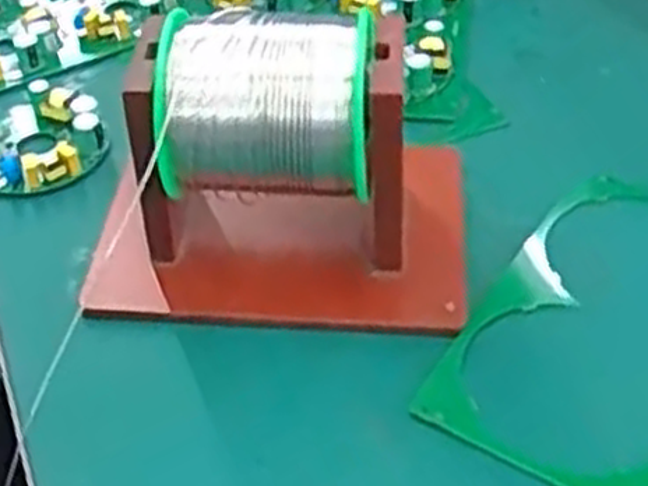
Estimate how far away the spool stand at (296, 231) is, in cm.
38.2
